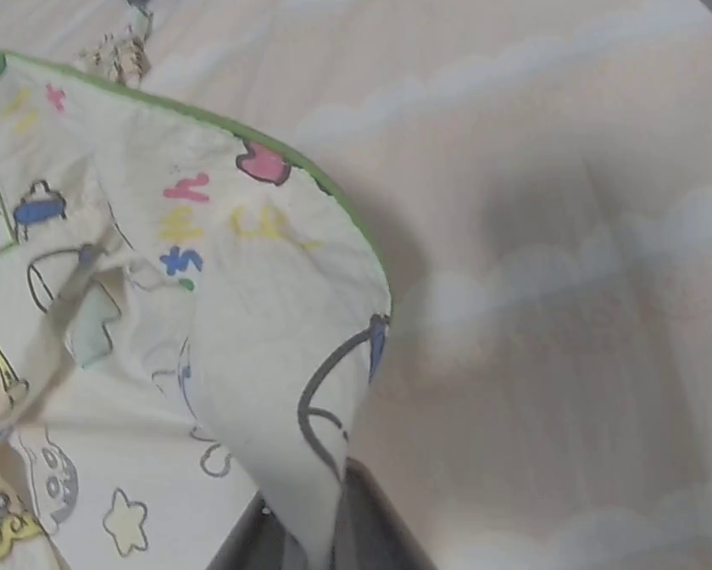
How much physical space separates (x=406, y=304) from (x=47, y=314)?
0.133 metres

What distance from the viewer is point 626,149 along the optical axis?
123 millimetres

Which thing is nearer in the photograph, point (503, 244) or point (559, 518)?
point (559, 518)

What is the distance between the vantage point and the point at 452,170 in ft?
0.462

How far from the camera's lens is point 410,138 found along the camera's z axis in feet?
0.485

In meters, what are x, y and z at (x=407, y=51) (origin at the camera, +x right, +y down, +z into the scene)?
(0.022, -0.090, 0.157)

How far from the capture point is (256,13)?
0.188 metres

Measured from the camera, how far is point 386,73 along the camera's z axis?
0.157 metres

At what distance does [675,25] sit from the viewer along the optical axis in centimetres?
12.4

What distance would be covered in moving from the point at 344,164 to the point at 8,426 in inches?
7.01

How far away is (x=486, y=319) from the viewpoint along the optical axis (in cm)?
12.8

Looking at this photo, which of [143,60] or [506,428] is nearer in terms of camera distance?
[506,428]

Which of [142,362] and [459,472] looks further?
[142,362]

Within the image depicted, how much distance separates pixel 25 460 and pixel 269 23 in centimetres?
22.6

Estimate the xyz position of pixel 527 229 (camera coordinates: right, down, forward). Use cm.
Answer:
(5.2, -1.6, 12.9)

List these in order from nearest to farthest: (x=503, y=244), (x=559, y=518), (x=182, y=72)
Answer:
1. (x=559, y=518)
2. (x=503, y=244)
3. (x=182, y=72)

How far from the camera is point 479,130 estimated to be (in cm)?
14.1

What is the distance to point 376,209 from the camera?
146 mm

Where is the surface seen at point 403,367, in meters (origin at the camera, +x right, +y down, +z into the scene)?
(0.014, 0.025, 0.132)

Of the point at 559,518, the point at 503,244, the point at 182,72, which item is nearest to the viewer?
the point at 559,518

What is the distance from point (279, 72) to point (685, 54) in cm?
15.8

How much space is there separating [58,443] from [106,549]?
4.6cm

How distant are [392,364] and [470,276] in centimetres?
3.5
